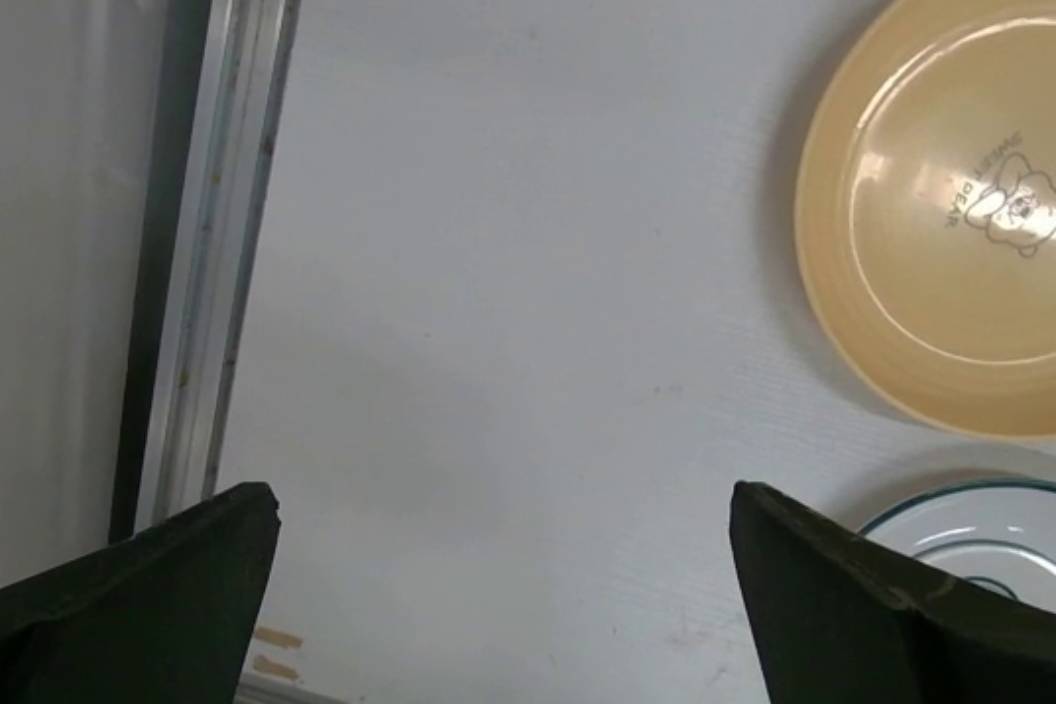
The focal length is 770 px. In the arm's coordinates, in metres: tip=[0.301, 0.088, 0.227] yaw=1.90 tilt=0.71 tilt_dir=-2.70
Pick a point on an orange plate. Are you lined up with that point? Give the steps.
Orange plate: pixel (984, 227)
Going straight down, the gripper lands at: (557, 364)
Gap right in the image ≈ 0.183 m
Gap up in the image ≈ 0.061 m
Image right, in the arm's axes = (cos(yaw), sin(yaw)) = (cos(1.90), sin(1.90)) = (-0.323, 0.946)
Image up, in the arm's axes = (-sin(yaw), cos(yaw)) = (-0.946, -0.323)
Move = gap right · image right + gap up · image up = 0.183 · (-0.323, 0.946) + 0.061 · (-0.946, -0.323) = (-0.117, 0.153) m
New position = tip + move = (0.301, 0.088) + (-0.117, 0.153) = (0.184, 0.241) m
Distance to move = √((-0.117)² + 0.153²) = 0.193 m
Lined up (within 0.02 m)? 0.193 ≥ 0.02, so no
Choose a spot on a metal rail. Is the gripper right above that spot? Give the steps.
Metal rail: pixel (209, 227)
Going straight down, the gripper lands at: (557, 364)
Gap right in the image ≈ -0.175 m
Gap up in the image ≈ 0.065 m
Image right, in the arm's axes = (cos(yaw), sin(yaw)) = (cos(1.90), sin(1.90)) = (-0.323, 0.946)
Image up, in the arm's axes = (-sin(yaw), cos(yaw)) = (-0.946, -0.323)
Move = gap right · image right + gap up · image up = -0.175 · (-0.323, 0.946) + 0.065 · (-0.946, -0.323) = (-0.005, -0.187) m
New position = tip + move = (0.301, 0.088) + (-0.005, -0.187) = (0.296, -0.099) m
Distance to move = √((-0.005)² + (-0.187)²) = 0.187 m
Lined up (within 0.02 m)? 0.187 ≥ 0.02, so no
